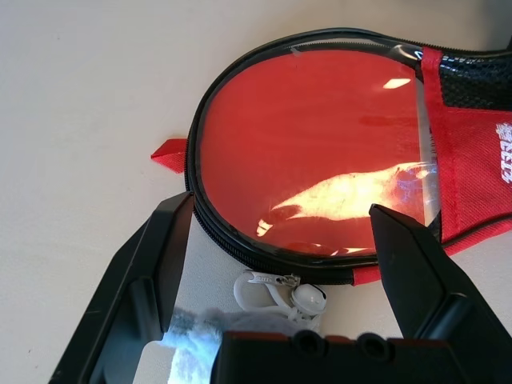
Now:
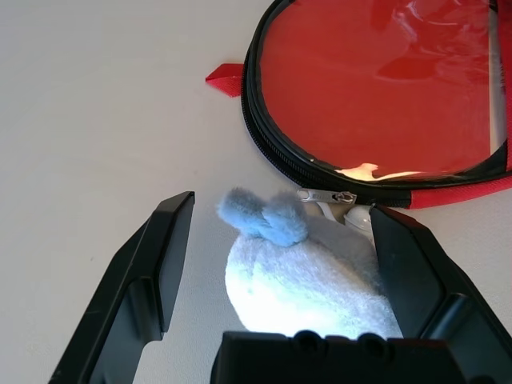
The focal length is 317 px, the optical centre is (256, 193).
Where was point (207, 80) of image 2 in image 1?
[152, 157]
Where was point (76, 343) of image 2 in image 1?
on the gripper
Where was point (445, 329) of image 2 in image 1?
on the gripper
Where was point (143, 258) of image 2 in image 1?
on the gripper
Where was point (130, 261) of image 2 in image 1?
on the gripper
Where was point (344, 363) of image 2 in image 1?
on the gripper
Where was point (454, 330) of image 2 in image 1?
on the gripper
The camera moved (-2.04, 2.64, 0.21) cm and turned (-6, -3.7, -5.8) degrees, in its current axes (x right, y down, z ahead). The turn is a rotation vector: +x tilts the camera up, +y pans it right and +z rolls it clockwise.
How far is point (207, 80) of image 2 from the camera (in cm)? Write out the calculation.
Same point in image 1: (152, 157)
Lens distortion: small
Without the rotation = (152, 157) rotated by (6, 3.7, 5.8) degrees = (178, 114)
Disparity in y = 114 - 80 = 34 px
Pixels from centre = 114 - 193 = -79 px
Depth = (focal length * move down - pixels from centre * move ahead) / disparity = (317 * 2.64 - (-79) * 0.21) / 34 = (836.88 - (-16.59)) / 34 = 853.47 / 34 = 25.1 cm
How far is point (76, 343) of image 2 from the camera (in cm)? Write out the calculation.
Same point in image 1: it moves with the camera, so can't triangulate
Depth: about 6.1 cm
